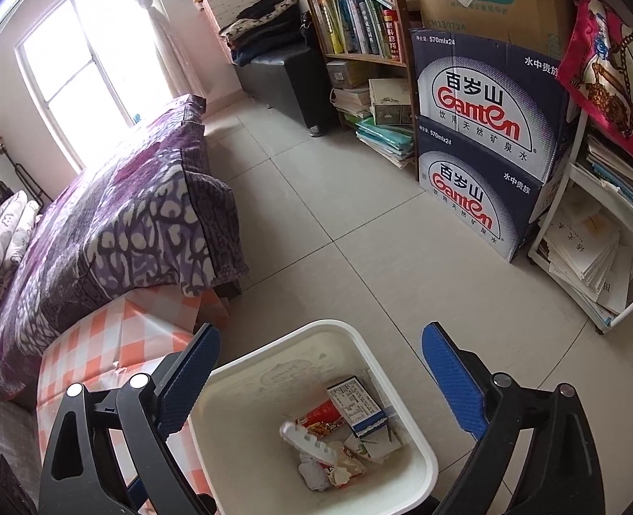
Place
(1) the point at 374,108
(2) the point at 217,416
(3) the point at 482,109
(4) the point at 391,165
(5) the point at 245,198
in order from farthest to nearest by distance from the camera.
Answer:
(5) the point at 245,198 → (4) the point at 391,165 → (1) the point at 374,108 → (3) the point at 482,109 → (2) the point at 217,416

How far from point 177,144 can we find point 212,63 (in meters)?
1.791

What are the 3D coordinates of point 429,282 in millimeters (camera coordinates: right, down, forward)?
(251, 56, 544)

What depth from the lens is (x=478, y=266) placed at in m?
0.529

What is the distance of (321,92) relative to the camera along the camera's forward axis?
892 mm

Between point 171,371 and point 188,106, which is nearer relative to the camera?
point 171,371

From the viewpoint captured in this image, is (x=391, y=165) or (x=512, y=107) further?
(x=391, y=165)

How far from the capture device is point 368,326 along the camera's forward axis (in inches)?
20.67

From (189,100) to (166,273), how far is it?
1.130 meters

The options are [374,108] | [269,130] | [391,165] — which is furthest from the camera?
[269,130]

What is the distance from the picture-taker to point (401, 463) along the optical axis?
1.021 feet

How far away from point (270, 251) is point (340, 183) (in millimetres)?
318

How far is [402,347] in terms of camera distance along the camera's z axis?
0.479 metres

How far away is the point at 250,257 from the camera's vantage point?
2.390 ft

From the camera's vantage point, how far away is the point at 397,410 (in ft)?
0.655

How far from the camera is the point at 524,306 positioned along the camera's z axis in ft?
1.430

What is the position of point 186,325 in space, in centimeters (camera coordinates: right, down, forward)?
(-25.8, 13.5, 46.5)

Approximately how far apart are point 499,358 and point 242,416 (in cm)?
47.7

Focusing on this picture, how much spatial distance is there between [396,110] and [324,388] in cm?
69.8

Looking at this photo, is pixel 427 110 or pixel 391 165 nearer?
pixel 427 110

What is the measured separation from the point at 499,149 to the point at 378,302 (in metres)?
0.413

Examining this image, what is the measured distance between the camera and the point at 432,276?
1.813 feet

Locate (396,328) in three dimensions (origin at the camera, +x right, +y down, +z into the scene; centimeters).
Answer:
(16.2, 14.5, 50.6)
